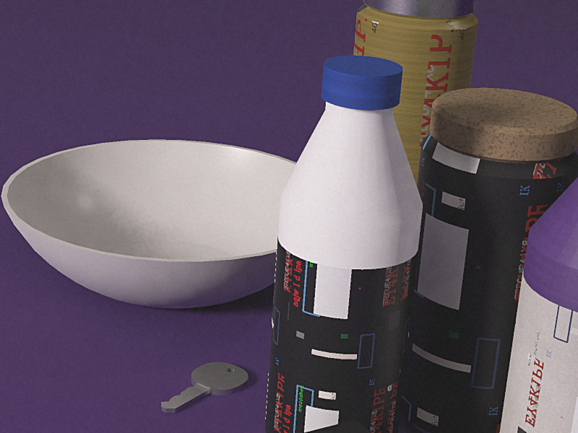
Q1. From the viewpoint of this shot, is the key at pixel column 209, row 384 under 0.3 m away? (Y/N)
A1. N

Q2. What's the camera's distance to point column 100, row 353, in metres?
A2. Point column 100, row 353 sits about 0.629 m away.

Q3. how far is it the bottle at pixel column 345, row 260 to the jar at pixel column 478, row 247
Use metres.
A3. Approximately 0.075 m.

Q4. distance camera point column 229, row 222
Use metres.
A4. Depth: 0.767 m.

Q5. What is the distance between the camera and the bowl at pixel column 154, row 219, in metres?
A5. About 0.769 m from the camera.

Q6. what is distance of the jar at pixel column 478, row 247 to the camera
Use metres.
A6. It's 0.529 m away.

